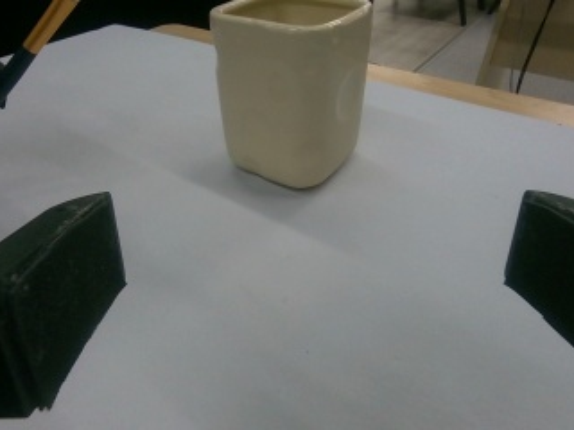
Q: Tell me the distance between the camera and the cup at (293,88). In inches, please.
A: 8.6 in
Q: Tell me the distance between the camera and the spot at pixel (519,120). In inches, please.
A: 13.7 in
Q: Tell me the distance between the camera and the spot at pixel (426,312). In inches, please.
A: 7.7 in
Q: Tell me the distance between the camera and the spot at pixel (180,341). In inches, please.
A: 7.4 in
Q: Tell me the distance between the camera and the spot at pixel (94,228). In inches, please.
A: 3.1 in
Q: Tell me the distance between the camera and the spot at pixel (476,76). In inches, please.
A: 85.9 in
